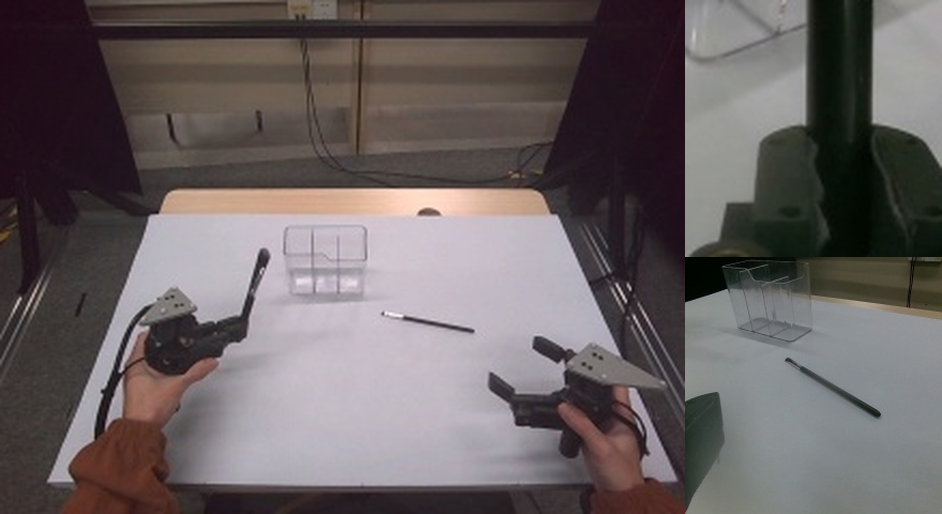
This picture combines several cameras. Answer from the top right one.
Hey, which is nearer the camera, the point at column 860, row 124 or the point at column 776, row 121?
Answer:
point at column 860, row 124
What's the distance from my viewpoint to the point at column 848, row 137, in millimetres? Number only.
Answer:
85
Tell me whether the point at column 938, row 49 is closer to the camera than the thick black brush handle at column 840, row 88. Write 1 for yes and 0 for no.
Answer:
0
The point at column 930, row 240 vs the point at column 747, row 24, which is nearer the lens?
Answer:
point at column 930, row 240
The point at column 750, row 116 is how far from the camera, in millimetres? Number only.
Answer:
216
